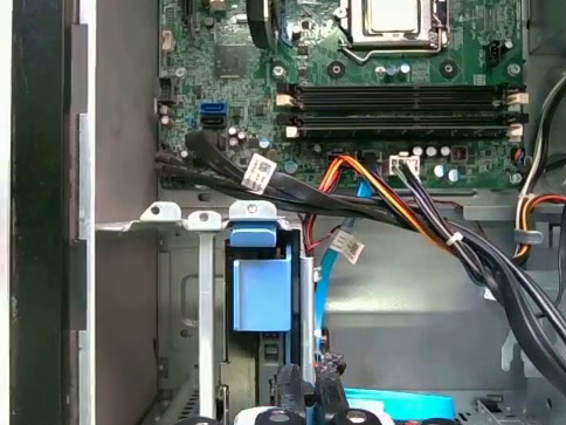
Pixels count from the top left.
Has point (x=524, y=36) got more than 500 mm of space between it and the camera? no
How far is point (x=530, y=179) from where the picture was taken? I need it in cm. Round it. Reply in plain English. The depth of point (x=530, y=179) is 30 cm.
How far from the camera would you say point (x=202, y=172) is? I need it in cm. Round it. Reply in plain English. In camera coordinates, point (x=202, y=172) has a depth of 26 cm.
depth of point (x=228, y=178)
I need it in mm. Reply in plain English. The distance between the lens and point (x=228, y=178) is 253 mm.
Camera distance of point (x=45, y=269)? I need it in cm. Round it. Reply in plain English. The depth of point (x=45, y=269) is 16 cm.
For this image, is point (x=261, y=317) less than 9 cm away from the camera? no
